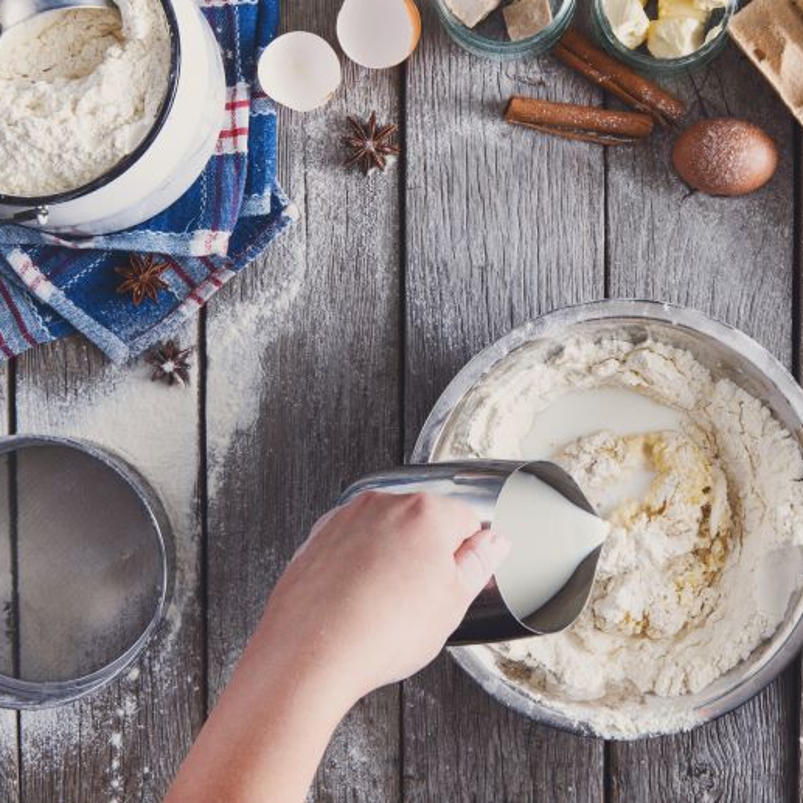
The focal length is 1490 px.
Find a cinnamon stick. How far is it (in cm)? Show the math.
Location: (578, 121)
Edge pixels: (505, 111), (651, 131)
Span in pixels = sqrt((651 - 505)**2 + (131 - 111)**2) = 147 px
Real span ~ 8.0 cm
Depth = focal length * real span / span in pixels = 1490 * 8.0 / 147 = 81.1 cm
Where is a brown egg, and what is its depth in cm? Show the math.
Location: (724, 157)
Edge pixels: (671, 154), (778, 159)
Span in pixels = sqrt((778 - 671)**2 + (159 - 154)**2) = 107 px
Real span ~ 5.6 cm
Depth = focal length * real span / span in pixels = 1490 * 5.6 / 107 = 78.0 cm
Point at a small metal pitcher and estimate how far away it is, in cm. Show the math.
Location: (483, 504)
Edge pixels: (431, 466), (567, 625)
Span in pixels = sqrt((567 - 431)**2 + (625 - 466)**2) = 209 px
Real span ~ 9.3 cm
Depth = focal length * real span / span in pixels = 1490 * 9.3 / 209 = 66.3 cm
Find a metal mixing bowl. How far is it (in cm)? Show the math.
Location: (726, 365)
Edge pixels: (592, 303), (760, 688)
Span in pixels = sqrt((760 - 592)**2 + (688 - 303)**2) = 420 px
Real span ~ 20.9 cm
Depth = focal length * real span / span in pixels = 1490 * 20.9 / 420 = 74.1 cm
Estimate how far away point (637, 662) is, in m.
0.783
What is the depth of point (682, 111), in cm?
81.2
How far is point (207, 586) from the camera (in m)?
0.817
